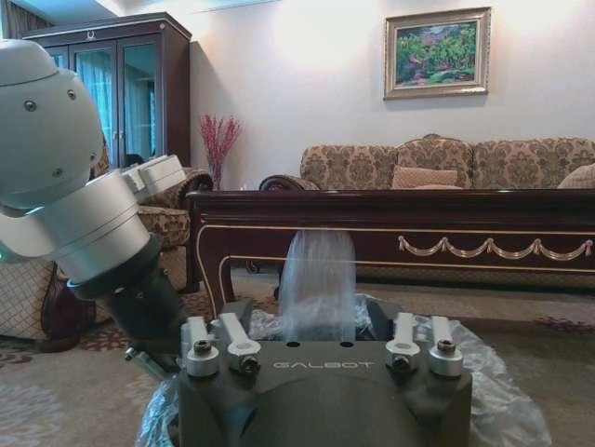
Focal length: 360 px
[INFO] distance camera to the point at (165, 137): 3.1 metres
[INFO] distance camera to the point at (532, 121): 2.7 metres
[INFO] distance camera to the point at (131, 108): 3.2 metres
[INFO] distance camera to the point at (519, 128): 2.8 metres
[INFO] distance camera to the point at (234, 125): 3.3 metres
